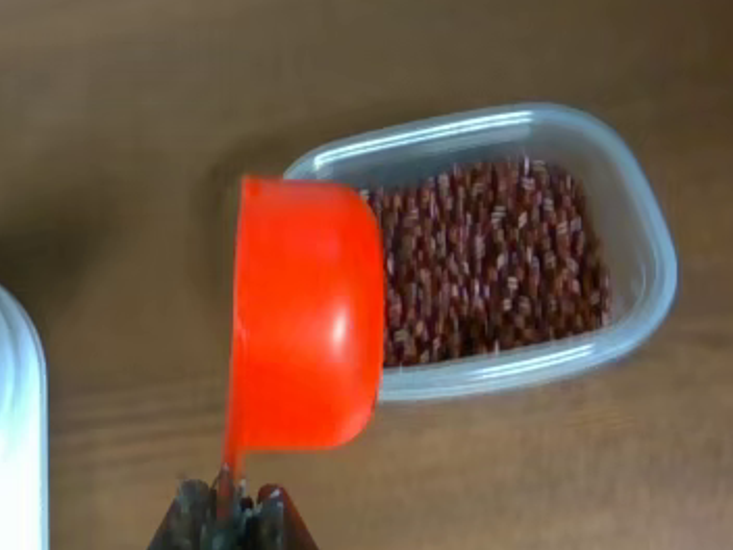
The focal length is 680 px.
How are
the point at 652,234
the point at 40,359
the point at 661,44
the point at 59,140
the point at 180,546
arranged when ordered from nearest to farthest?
the point at 180,546, the point at 652,234, the point at 40,359, the point at 59,140, the point at 661,44

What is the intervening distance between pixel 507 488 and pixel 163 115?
0.923 feet

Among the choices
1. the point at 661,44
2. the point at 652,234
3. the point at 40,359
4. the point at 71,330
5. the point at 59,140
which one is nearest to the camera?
the point at 652,234

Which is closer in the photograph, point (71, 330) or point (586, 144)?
point (586, 144)

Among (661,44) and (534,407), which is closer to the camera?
(534,407)

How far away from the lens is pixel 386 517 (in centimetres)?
32.2

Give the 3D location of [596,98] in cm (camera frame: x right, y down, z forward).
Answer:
(12.8, -10.0, 41.3)

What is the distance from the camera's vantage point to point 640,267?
11.91 inches

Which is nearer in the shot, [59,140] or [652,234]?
[652,234]

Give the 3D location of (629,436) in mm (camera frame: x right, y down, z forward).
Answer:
(120, 75, 342)

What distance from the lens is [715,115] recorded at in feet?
1.348

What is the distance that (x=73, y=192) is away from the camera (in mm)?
379

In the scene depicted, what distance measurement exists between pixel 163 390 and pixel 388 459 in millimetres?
118

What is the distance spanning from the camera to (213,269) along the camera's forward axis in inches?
14.33

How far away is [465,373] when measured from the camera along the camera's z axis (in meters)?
0.274

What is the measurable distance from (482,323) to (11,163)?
0.954ft

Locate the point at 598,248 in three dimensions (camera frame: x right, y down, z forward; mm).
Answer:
(102, -12, 325)

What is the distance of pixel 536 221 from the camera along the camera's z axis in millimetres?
326

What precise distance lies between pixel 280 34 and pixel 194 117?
0.261ft

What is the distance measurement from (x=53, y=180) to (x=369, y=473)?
248 millimetres

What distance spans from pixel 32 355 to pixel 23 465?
2.14 inches

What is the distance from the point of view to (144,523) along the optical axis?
1.030ft

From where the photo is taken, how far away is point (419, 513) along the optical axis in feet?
1.062
